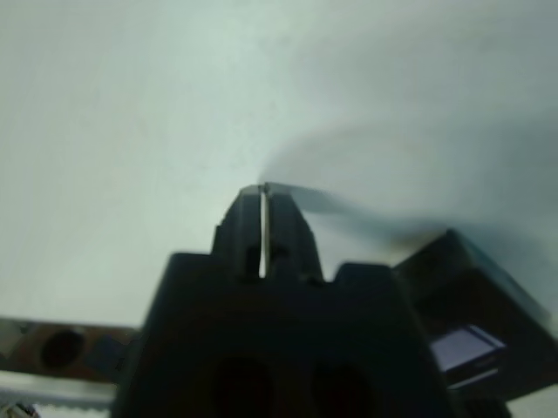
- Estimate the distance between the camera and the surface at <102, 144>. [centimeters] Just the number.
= 13.9
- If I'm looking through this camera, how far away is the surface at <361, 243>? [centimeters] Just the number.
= 10.9
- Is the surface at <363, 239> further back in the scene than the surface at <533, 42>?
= yes
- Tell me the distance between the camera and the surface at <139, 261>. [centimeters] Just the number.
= 16.8
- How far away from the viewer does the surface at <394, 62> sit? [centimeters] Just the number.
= 8.1
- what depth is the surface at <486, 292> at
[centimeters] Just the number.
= 7.8
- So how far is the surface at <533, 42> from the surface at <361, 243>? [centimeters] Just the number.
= 8.2
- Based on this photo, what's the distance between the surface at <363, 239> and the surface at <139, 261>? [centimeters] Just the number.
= 13.8
